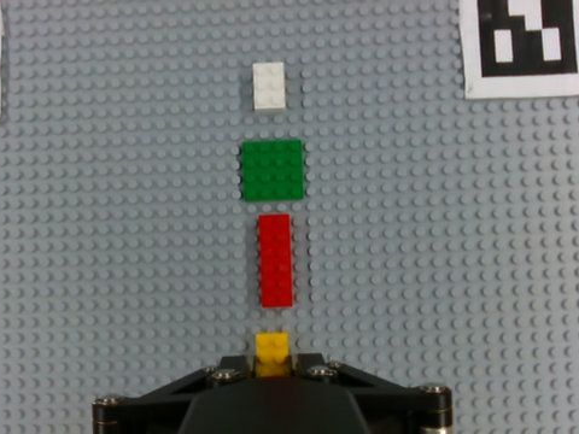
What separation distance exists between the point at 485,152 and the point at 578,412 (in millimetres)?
138

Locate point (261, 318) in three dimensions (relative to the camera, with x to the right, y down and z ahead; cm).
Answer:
(-1.5, 5.3, 28.3)

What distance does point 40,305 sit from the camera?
28.7 cm

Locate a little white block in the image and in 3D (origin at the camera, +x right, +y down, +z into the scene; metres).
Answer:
[269,86], at (-0.010, -0.068, 0.285)

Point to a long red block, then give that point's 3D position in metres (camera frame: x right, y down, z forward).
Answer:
[275,261], at (-0.007, 0.022, 0.277)

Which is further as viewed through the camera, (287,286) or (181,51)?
(181,51)

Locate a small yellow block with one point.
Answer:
(272,350)

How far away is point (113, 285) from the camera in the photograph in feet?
0.940

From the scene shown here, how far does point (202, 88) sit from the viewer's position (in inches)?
11.59

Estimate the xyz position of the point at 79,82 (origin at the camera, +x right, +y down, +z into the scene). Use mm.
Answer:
(-115, -73, 297)

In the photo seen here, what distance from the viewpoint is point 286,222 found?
278 millimetres

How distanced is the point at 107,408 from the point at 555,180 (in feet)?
0.810

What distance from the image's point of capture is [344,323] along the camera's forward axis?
28.0 centimetres

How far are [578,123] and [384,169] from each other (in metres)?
0.102

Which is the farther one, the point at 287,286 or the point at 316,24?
the point at 316,24

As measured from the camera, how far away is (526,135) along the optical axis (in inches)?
11.31

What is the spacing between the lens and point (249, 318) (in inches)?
11.13

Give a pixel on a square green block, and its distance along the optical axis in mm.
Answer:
(273, 171), 286 mm

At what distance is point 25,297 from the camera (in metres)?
0.287

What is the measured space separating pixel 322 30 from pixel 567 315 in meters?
0.194
